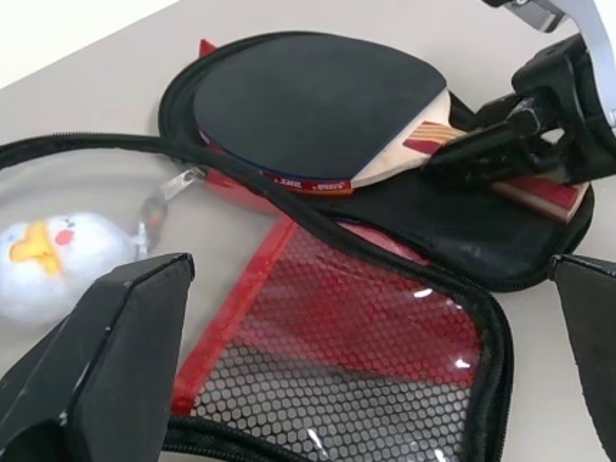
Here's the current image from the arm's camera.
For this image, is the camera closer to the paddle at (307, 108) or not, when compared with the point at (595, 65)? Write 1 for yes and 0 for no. 0
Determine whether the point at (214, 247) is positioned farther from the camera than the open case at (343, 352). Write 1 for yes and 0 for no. 1
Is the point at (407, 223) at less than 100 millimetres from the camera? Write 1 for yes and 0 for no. 0
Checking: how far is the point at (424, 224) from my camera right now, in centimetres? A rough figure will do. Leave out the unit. 28
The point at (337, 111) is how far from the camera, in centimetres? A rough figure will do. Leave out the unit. 35
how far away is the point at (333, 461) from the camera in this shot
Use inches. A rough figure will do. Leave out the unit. 8
